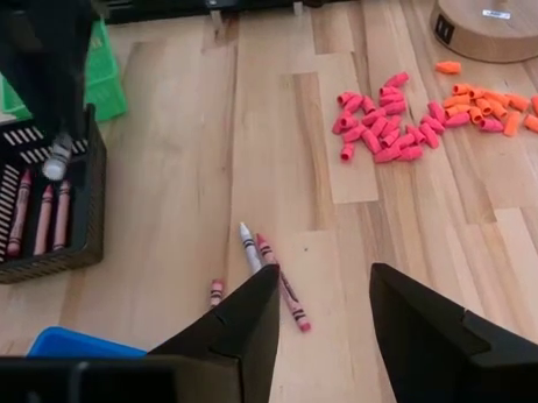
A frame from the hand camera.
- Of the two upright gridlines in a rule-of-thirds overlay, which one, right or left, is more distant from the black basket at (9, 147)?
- Right.
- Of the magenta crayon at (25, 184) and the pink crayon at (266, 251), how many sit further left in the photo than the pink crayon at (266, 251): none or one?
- One.
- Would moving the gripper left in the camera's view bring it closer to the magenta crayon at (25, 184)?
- Yes.
